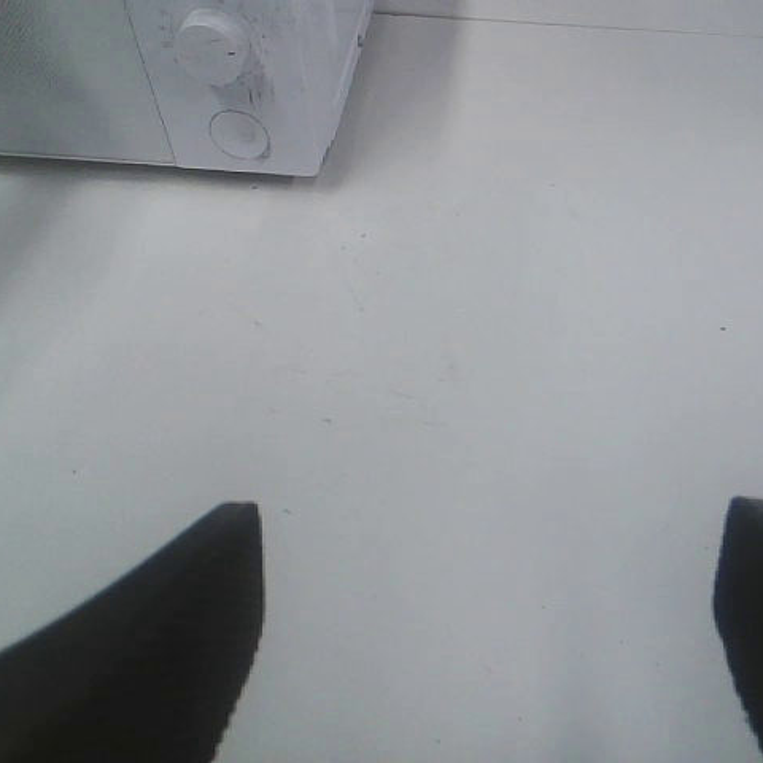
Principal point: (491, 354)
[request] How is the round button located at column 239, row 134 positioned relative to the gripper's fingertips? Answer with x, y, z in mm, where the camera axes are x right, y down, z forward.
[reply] (-157, -166, 376)
